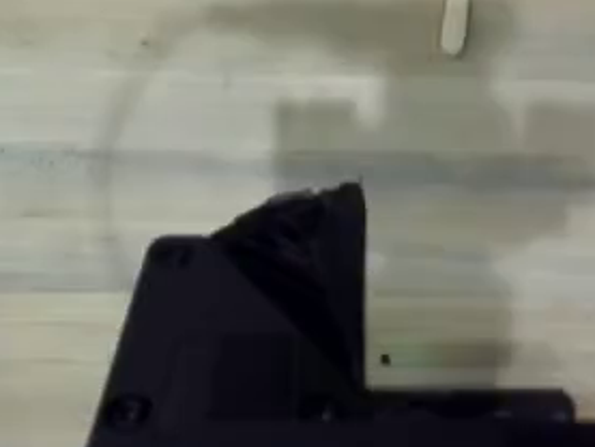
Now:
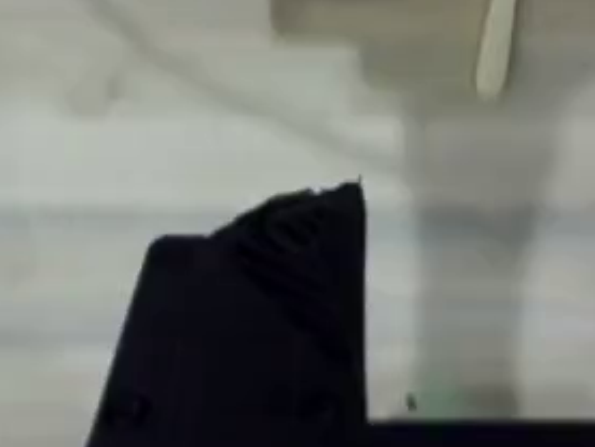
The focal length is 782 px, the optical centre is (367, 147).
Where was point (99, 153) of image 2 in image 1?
[129, 99]
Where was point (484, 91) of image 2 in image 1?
[447, 53]
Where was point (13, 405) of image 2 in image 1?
[10, 359]
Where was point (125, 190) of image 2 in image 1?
[146, 134]
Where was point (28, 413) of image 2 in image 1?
[22, 369]
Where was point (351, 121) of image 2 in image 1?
[339, 76]
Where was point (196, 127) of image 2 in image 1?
[212, 79]
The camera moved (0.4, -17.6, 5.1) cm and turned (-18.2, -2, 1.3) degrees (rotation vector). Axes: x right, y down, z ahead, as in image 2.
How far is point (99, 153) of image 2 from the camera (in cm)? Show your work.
In image 1: (129, 99)
Lens distortion: small
Without the rotation = (129, 99) rotated by (18.2, 2, -1.3) degrees = (139, -157)
Parallax in y = -157 - 153 = -310 px
Pixels from centre = -157 - 147 = -304 px
Depth = (focal length × move down - pixels from centre × move ahead) / parallax = (782 × (-17.6) - (-304) × 5.1) / (-310) = (-13763.2 - (-1550.4)) / (-310) = -12212.8 / (-310) = 39.4 cm
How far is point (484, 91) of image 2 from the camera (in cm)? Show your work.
In image 1: (447, 53)
Lens distortion: small
Without the rotation = (447, 53) rotated by (18.2, 2, -1.3) degrees = (479, -222)
Parallax in y = -222 - 91 = -313 px
Pixels from centre = -222 - 147 = -369 px
Depth = (focal length × move down - pixels from centre × move ahead) / parallax = (782 × (-17.6) - (-369) × 5.1) / (-313) = (-13763.2 - (-1881.9)) / (-313) = -11881.3 / (-313) = 38.0 cm
